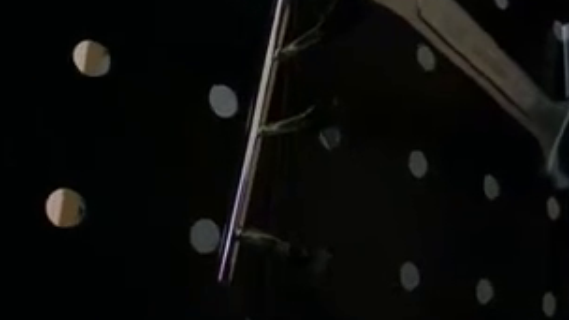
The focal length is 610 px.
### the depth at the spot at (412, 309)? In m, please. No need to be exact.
0.17

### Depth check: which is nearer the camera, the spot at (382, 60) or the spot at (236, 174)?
spot at (236, 174)

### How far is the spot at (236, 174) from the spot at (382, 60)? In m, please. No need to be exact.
0.06

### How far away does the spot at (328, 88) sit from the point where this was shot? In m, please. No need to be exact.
0.17

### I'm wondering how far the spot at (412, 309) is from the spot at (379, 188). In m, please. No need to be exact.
0.04

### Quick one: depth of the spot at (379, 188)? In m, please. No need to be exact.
0.18

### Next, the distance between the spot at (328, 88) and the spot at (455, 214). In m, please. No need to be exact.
0.06

